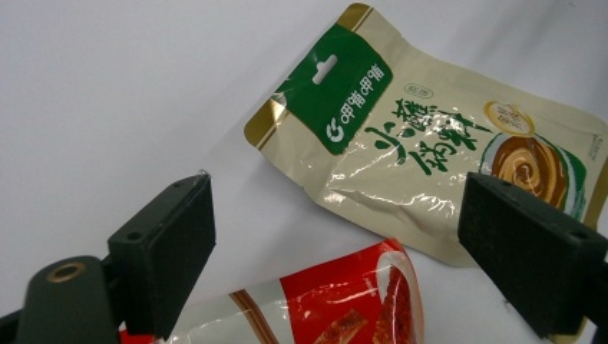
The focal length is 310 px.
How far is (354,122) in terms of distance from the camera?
17.8 cm

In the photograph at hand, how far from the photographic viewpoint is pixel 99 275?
0.198ft

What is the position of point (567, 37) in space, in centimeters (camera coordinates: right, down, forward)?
(17.6, -9.0, 20.7)

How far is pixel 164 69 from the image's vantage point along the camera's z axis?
0.205 meters

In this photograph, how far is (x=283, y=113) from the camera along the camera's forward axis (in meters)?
0.155

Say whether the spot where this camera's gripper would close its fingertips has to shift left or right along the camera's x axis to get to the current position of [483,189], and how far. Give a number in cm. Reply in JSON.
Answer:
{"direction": "right", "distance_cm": 3.3}

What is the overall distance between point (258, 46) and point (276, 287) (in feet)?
0.512

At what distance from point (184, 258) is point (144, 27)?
0.681 ft

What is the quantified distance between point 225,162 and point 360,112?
8.3 centimetres

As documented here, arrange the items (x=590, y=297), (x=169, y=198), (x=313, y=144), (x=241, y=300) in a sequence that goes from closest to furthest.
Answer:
(x=590, y=297)
(x=169, y=198)
(x=241, y=300)
(x=313, y=144)

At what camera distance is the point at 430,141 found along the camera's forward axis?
0.558ft

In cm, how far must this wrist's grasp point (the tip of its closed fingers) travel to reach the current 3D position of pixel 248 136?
5.2

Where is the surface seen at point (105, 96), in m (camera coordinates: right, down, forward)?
(-0.127, -0.048, 0.198)

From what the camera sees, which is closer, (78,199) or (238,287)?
(238,287)

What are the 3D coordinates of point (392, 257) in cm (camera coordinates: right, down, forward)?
(3.9, 3.8, 13.8)

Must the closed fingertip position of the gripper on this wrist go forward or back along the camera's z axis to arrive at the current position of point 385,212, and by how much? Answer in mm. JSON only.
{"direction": "forward", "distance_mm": 40}

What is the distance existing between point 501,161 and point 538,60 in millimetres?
96

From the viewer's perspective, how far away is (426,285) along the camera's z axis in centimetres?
14.9

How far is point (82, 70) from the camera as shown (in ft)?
0.678

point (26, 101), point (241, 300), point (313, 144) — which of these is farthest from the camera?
point (26, 101)

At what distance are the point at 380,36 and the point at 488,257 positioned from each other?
158mm

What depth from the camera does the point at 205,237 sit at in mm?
91

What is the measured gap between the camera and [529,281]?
68 mm

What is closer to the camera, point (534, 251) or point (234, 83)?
point (534, 251)

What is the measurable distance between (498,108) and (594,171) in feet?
0.186

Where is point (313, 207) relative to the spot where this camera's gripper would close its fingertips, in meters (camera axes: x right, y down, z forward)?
(-0.005, 0.011, 0.052)

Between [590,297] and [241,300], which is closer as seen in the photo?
[590,297]
